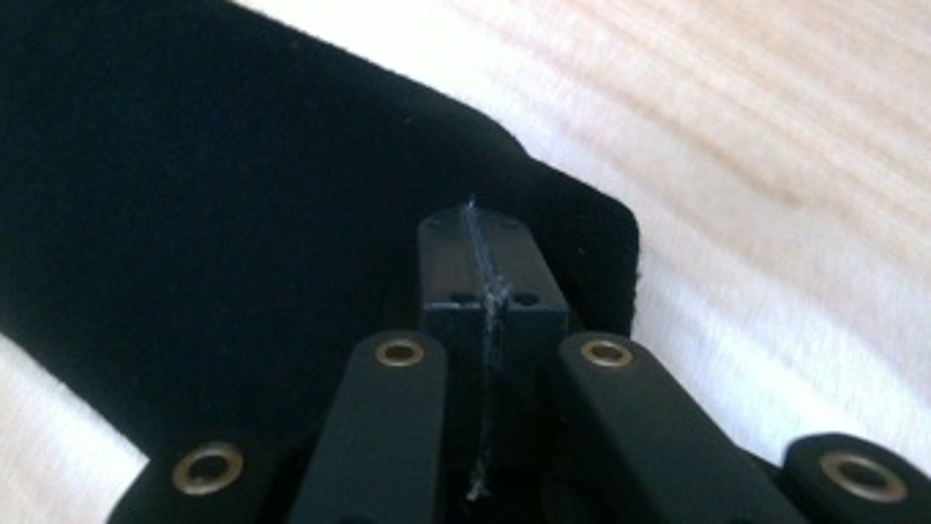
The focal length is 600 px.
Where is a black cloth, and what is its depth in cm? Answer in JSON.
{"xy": [156, 176], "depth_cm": 12.1}
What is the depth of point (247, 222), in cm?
11.4
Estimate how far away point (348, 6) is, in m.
0.141
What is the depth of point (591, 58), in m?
0.132
